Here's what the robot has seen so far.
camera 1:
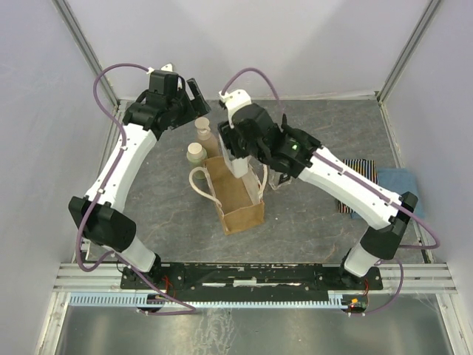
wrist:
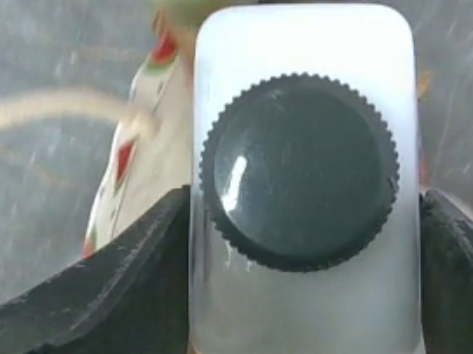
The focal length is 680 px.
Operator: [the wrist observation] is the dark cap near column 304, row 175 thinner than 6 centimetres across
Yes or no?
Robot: Yes.
